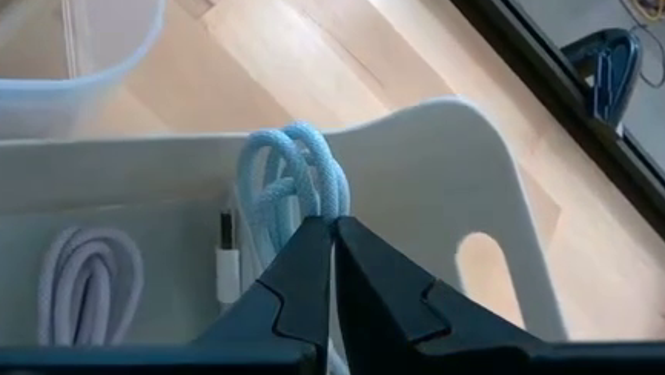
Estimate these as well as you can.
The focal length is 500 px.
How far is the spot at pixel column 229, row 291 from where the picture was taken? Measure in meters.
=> About 0.167 meters from the camera.
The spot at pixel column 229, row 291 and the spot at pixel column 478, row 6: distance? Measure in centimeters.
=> Looks like 22.8 centimeters.
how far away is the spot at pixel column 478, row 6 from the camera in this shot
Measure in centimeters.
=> It's about 29.8 centimeters away.
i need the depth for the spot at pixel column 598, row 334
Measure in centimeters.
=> The depth is 28.2 centimeters.
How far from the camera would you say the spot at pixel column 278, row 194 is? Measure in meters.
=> Depth: 0.117 meters.
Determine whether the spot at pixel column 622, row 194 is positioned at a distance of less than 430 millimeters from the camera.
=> Yes.
